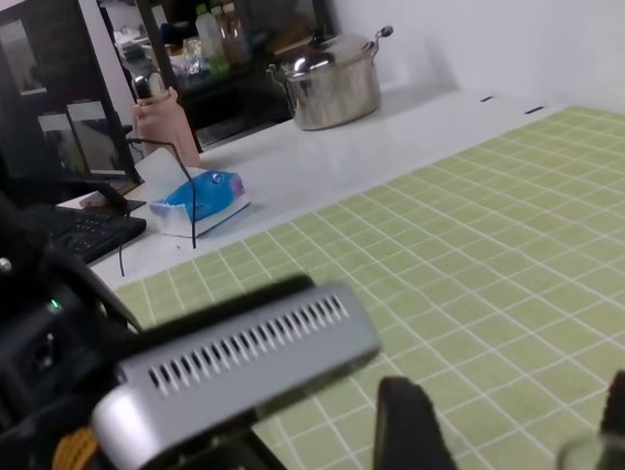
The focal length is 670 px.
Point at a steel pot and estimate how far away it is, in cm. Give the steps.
Location: (329, 82)
Opposite edges: (329, 40), (341, 123)
Size in pixels = √((341 − 329)² + (123 − 40)²) = 84 px
Physical size ≈ 18.8 cm
Distance from the camera = focal length × physical size / size in pixels = 670 × 18.8 / 84 = 150.0 cm
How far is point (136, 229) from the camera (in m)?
1.189
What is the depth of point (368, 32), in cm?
171.7
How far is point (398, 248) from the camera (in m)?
0.825
